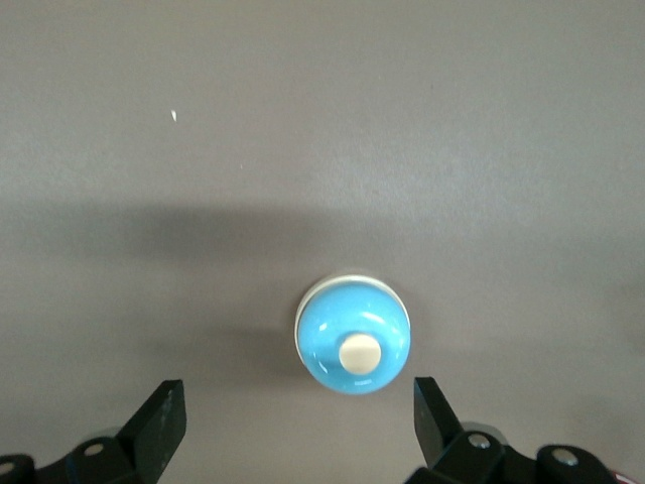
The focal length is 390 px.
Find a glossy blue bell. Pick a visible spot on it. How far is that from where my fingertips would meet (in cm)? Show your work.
Where the fingertips would meet: at (299, 385), depth ≈ 16.4 cm
Glossy blue bell: at (353, 322), depth ≈ 18.8 cm
Ahead = object depth − fingertip depth = 18.8 − 16.4 = 2.4 cm
Right of the fingertips ≈ 2.4 cm
Down from the fingertips ≈ -2.2 cm
Straight-line distance = √(ahead² + right² + down²) = √(2.4² + 2.4² + (-2.2)²) = 4.0 cm
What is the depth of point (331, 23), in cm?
20.8
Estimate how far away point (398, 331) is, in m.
0.193
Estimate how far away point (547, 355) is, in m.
0.225
